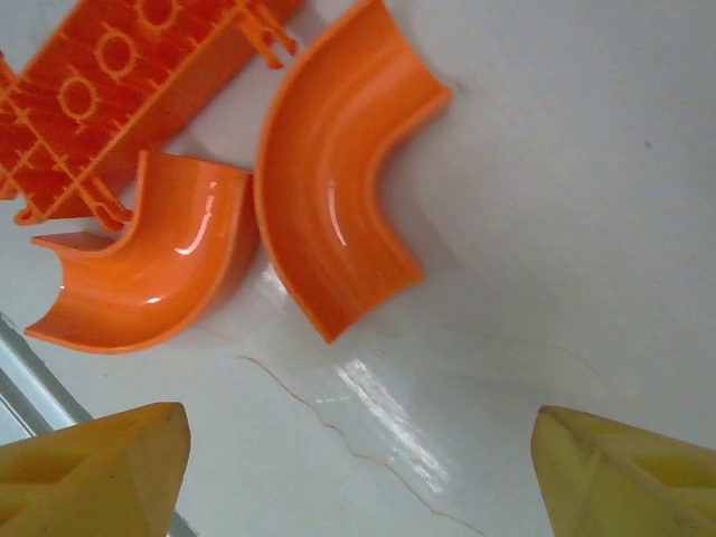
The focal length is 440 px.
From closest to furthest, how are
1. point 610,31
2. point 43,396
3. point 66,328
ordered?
1. point 610,31
2. point 66,328
3. point 43,396

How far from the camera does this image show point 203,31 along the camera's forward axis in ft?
0.36

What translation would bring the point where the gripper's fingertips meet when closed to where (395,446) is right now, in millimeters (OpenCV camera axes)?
(11, 23, 46)

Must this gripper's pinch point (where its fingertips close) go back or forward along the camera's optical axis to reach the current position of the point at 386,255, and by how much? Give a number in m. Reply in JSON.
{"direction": "forward", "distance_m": 0.022}

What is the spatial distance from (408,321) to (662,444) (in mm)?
70

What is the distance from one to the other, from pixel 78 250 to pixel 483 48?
0.421ft

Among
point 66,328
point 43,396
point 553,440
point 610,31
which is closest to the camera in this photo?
point 553,440

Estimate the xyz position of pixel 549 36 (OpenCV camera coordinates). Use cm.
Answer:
(5.1, -6.0, 11.3)

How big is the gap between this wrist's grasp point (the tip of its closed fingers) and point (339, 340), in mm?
45

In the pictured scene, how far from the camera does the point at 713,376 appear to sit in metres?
0.12

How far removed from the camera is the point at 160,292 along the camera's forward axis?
13.1cm

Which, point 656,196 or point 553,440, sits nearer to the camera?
point 553,440

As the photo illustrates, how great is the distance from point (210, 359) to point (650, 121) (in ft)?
0.48

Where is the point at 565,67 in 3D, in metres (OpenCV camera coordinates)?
(0.055, -0.053, 0.114)

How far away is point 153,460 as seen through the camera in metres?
0.08

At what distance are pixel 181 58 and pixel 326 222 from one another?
2.24 inches

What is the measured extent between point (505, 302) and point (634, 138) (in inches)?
2.15

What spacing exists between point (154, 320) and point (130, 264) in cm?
1.8

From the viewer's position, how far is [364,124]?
0.366 ft

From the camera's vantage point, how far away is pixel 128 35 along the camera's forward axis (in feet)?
0.36

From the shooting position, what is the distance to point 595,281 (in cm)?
12.1

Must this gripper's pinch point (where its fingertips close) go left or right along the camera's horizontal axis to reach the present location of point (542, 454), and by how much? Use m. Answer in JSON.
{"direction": "right", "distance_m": 0.037}

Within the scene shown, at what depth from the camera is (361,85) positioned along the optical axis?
111 millimetres

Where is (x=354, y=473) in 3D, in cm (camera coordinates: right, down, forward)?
(-0.1, 6.7, 14.4)

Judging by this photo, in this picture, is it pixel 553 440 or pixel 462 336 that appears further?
pixel 462 336

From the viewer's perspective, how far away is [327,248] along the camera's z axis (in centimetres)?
12.1
